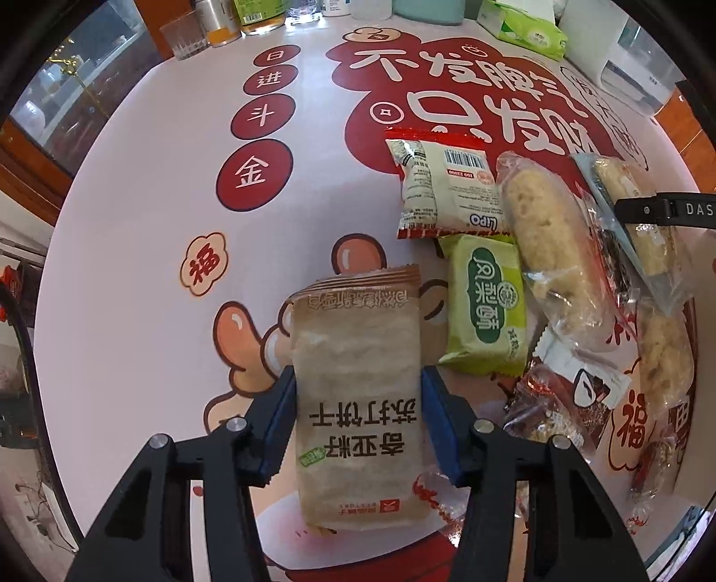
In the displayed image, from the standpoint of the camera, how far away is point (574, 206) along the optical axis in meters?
0.093

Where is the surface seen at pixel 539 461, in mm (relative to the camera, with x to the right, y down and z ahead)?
(54, 46, 57)

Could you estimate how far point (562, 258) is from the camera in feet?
0.316

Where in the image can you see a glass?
[183, 38]

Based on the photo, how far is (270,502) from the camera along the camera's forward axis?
0.362 ft

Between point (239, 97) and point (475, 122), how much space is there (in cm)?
20.6

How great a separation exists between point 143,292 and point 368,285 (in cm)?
14.6

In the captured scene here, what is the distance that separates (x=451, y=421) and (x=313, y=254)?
10.3 cm

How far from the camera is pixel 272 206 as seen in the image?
149mm

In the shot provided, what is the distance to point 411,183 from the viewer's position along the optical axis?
0.429 feet

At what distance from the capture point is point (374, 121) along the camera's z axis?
0.538 feet

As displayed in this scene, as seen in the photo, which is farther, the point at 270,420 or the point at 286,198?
the point at 286,198

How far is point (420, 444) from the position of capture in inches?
3.96

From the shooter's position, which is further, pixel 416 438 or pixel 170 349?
pixel 170 349

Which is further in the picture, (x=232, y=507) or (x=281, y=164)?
(x=281, y=164)

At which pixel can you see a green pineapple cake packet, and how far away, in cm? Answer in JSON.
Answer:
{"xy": [485, 308], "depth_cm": 11.3}

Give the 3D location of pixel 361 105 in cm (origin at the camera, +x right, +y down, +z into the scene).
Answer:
(0.4, -15.0, 16.9)

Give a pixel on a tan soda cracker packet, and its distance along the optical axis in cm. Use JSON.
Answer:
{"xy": [358, 394], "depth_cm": 10.6}

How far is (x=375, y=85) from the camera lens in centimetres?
17.7

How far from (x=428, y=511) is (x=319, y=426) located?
0.063m
